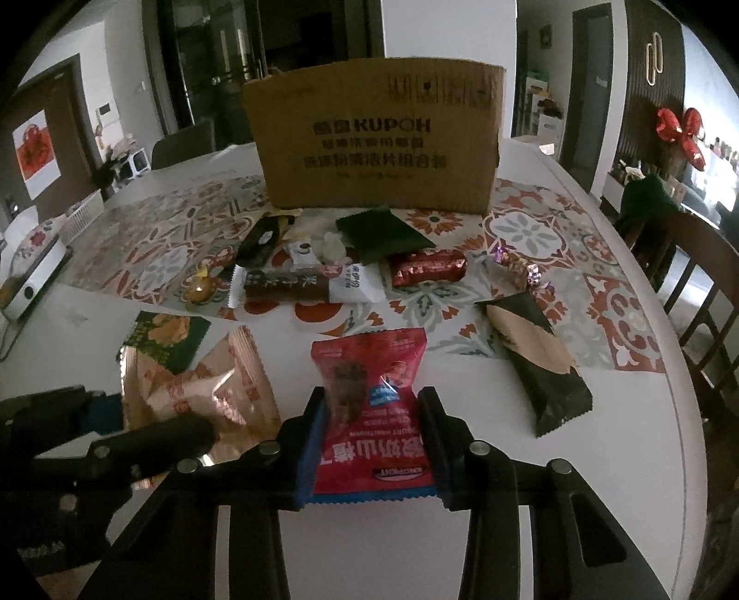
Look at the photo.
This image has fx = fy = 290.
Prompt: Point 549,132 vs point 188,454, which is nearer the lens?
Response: point 188,454

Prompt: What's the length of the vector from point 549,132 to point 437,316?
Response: about 3584 mm

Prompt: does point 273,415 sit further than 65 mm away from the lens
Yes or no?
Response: yes

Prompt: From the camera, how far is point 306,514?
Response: about 104 mm

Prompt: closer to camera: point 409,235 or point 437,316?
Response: point 437,316

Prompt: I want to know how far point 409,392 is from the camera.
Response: about 109 mm

